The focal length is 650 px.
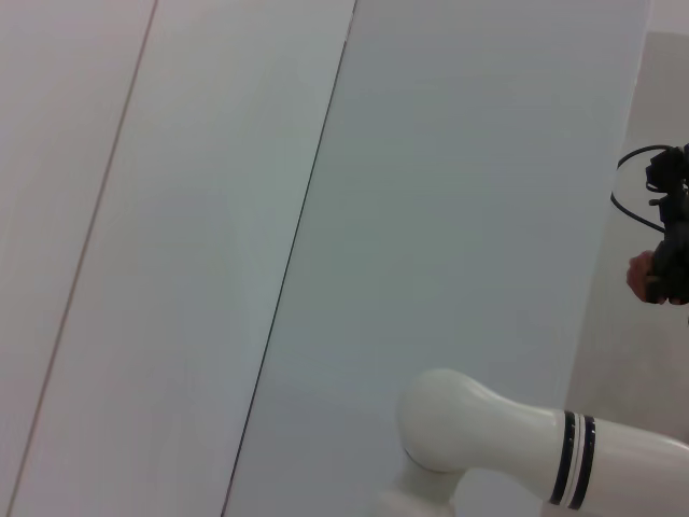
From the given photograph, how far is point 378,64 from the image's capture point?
2.855 ft

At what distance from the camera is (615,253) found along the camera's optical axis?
1.583 metres

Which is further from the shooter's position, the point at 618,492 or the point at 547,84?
the point at 547,84

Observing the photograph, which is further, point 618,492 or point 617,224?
point 617,224

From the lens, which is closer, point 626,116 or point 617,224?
point 626,116

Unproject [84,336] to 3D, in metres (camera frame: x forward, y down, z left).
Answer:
(0.552, 0.063, 0.211)

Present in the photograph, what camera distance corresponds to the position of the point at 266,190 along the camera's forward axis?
0.782 m

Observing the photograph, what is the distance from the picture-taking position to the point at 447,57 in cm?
84.9

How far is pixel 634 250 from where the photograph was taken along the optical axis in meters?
1.576

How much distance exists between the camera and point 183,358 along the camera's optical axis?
699 mm

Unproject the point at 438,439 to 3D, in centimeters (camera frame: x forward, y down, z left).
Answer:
(51.0, 13.9, -7.9)

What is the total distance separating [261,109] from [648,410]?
4.130 ft

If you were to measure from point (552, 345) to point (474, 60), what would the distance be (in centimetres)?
36.9

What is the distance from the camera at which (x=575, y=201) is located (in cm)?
79.7

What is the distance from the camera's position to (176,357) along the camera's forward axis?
686mm

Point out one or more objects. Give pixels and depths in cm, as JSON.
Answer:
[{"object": "white arm segment", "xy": [506, 432], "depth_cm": 50.2}]

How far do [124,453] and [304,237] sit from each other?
359 mm

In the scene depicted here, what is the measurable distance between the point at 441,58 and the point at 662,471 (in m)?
0.565
